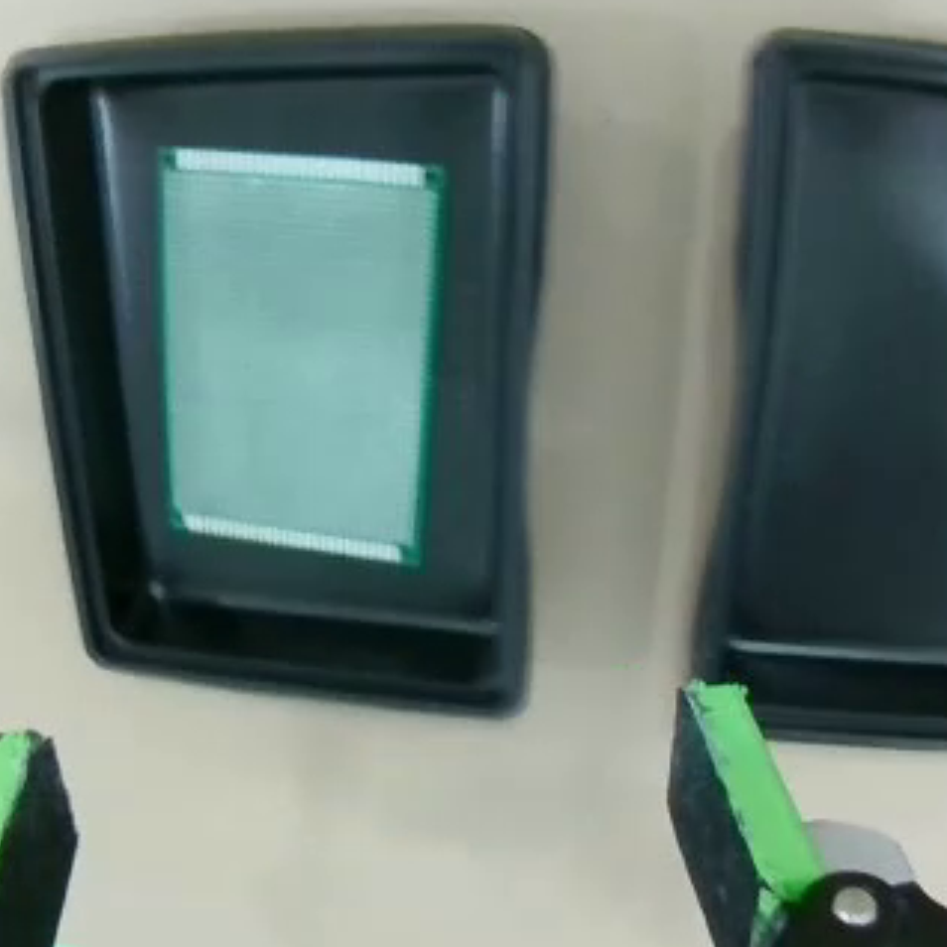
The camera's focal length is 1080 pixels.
[INFO] width (the green board located at (296, 254)) (mm): 81
